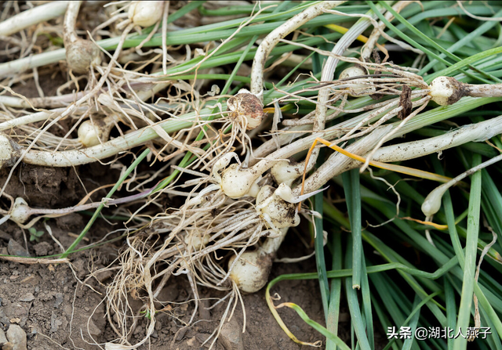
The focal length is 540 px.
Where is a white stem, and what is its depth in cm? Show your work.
Position in the image: (332, 67)
Endpoints: (314, 128), (370, 11)
Size in pixels = √((370 - 314)² + (128 - 11)²) = 130 px
Real size ≈ 5.5 cm
Distance = focal length · real size / size in pixels = 540 · 5.5 / 130 = 22.8 cm
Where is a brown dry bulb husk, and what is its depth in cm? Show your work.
Position in the image: (245, 109)
Endpoints: (234, 96), (260, 124)
Size in pixels = √((260 - 234)² + (124 - 96)²) = 38 px
Real size ≈ 1.5 cm
Distance = focal length · real size / size in pixels = 540 · 1.5 / 38 = 21.3 cm
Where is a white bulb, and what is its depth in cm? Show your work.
Position in the image: (251, 271)
Endpoints: (237, 286), (267, 254)
Size in pixels = √((267 - 237)² + (286 - 254)²) = 44 px
Real size ≈ 1.9 cm
Distance = focal length · real size / size in pixels = 540 · 1.9 / 44 = 23.3 cm
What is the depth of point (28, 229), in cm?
23.6
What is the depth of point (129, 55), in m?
0.26
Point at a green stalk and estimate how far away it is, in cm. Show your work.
Position in the image: (103, 204)
Endpoints: (63, 257), (147, 148)
Size in pixels = √((147 - 63)² + (257 - 148)²) = 138 px
Real size ≈ 5.8 cm
Distance = focal length · real size / size in pixels = 540 · 5.8 / 138 = 22.7 cm
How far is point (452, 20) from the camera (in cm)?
26.1
